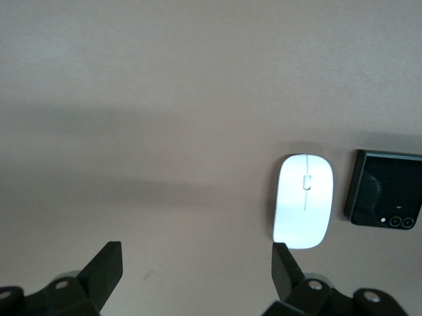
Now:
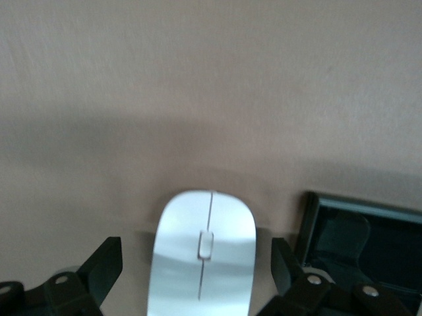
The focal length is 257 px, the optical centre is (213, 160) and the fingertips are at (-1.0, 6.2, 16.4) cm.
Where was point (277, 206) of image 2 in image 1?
[340, 159]
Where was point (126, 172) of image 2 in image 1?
[255, 149]
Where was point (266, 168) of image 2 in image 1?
[333, 139]
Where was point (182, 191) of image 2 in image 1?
[288, 156]
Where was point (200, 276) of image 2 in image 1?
[304, 198]
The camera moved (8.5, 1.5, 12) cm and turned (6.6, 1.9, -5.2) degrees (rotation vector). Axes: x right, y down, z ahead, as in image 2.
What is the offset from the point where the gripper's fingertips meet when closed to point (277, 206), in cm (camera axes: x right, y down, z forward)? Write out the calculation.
In image 1: (340, 159)
Lens distortion: small
With the camera's turn undone = (340, 159) rotated by (-6.6, -1.9, 5.2) degrees = (329, 200)
Disparity in x = 329 - 277 = 52 px
Pixels from centre = 329 - 213 = 116 px
Depth = (focal length · move right - pixels from centre · move ahead) / disparity = (257 · 8.5 - 116 · 12) / 52 = (2184.5 - 1392) / 52 = 792.5 / 52 = 15.2 cm
Right of the camera = (x - centre x) · depth / focal length = (277 - 213) · 15.2 / 257 = 3.8 cm
Down from the camera = (y - centre y) · depth / focal length = (206 - 160) · 15.2 / 257 = 2.7 cm
From the fingertips = (right, down, depth) - fingertips = (3.8, 2.7, 15.2) - (-1.0, 6.2, 16.4) = (4.8, -3.5, -1.2) cm
Between the fingers? no
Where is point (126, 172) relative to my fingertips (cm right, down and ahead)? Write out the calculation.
In image 1: (255, 149)
Lens distortion: small
With the camera's turn undone = (255, 149) rotated by (-6.6, -1.9, 5.2) degrees = (246, 182)
Disparity in x = 246 - 126 = 120 px
Pixels from centre = 246 - 213 = 33 px
Depth = (focal length · move right - pixels from centre · move ahead) / disparity = (257 · 8.5 - 33 · 12) / 120 = (2184.5 - 396) / 120 = 1788.5 / 120 = 14.9 cm
Right of the camera = (x - centre x) · depth / focal length = (126 - 213) · 14.9 / 257 = -5.0 cm
Down from the camera = (y - centre y) · depth / focal length = (172 - 160) · 14.9 / 257 = 0.7 cm
From the fingertips = (right, down, depth) - fingertips = (-5.0, 0.7, 14.9) - (-1.0, 6.2, 16.4) = (-4.0, -5.5, -1.5) cm
Between the fingers? no
